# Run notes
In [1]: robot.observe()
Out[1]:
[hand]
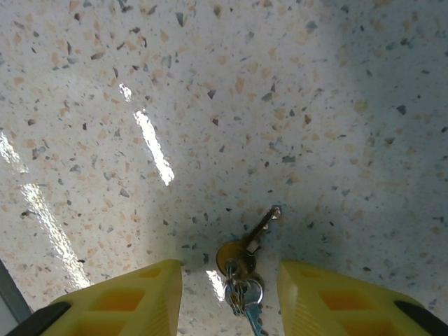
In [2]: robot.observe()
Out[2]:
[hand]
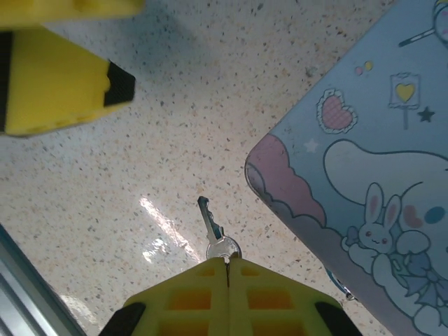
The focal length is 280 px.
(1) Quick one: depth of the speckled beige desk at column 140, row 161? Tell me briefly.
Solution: I'd say 22.6 cm.
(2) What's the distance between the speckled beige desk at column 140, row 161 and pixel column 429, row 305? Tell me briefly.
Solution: Straight line: 20.2 cm.
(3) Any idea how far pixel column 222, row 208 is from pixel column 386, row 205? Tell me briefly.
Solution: Best guess: 11.8 cm.
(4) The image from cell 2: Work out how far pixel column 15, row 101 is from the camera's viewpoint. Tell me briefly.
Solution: Approximately 12.7 cm.
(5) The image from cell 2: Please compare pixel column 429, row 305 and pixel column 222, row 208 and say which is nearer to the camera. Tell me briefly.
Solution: The nearer one is pixel column 429, row 305.
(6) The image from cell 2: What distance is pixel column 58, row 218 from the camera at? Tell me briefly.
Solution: Depth: 24.6 cm.
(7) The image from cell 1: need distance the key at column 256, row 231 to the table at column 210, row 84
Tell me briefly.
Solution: approx 4.9 cm
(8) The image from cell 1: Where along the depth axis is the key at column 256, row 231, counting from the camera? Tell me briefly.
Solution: Roughly 9.1 cm from the viewpoint.
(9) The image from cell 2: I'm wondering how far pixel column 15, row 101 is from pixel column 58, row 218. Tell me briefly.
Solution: Roughly 14.9 cm in a straight line.
